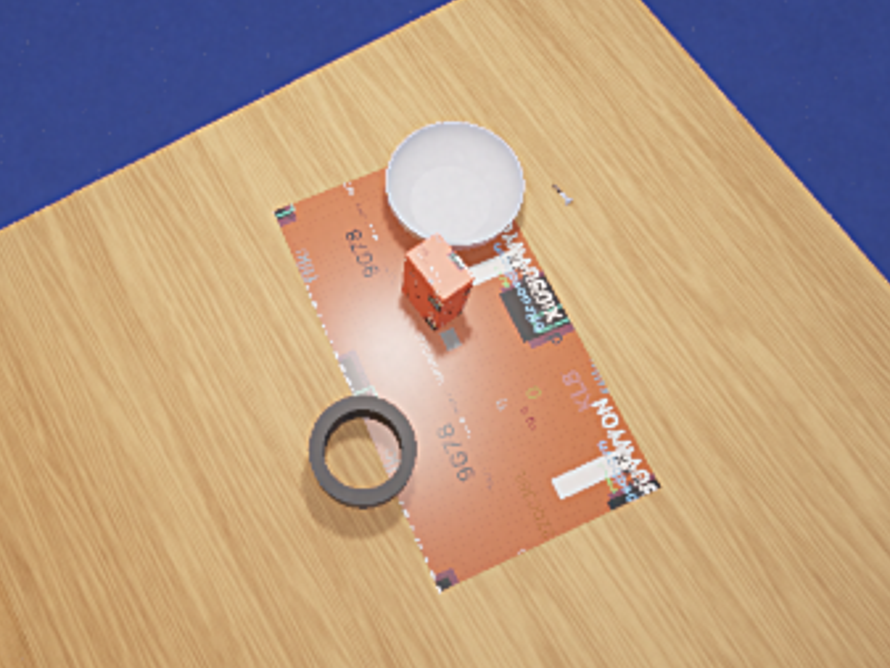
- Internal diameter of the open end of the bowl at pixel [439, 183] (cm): 14.5
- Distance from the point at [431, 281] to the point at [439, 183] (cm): 18.7
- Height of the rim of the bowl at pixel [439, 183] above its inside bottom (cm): 5.1
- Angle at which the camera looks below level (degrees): 73
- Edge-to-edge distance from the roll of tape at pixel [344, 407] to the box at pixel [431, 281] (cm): 9.8
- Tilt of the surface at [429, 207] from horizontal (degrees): 1
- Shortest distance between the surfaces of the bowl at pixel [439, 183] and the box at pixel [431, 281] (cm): 1.1
